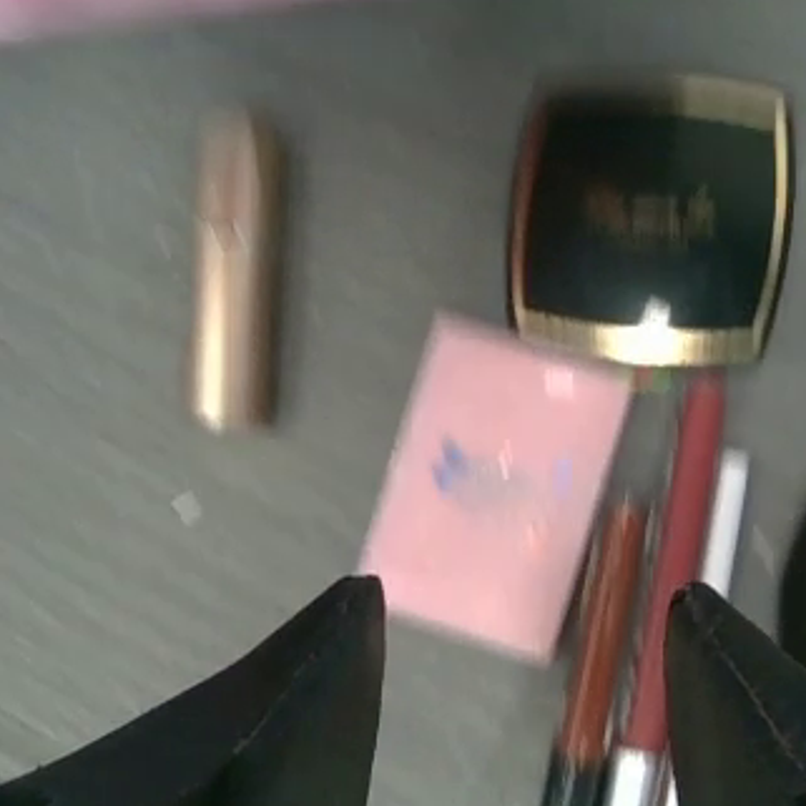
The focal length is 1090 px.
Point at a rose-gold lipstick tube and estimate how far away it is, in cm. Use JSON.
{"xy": [237, 151], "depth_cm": 28.2}
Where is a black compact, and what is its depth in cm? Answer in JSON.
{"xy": [651, 169], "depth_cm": 25.8}
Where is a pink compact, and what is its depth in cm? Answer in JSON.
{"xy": [518, 410], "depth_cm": 26.8}
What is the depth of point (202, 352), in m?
0.280
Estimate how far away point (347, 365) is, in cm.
28.6
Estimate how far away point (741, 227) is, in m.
0.254
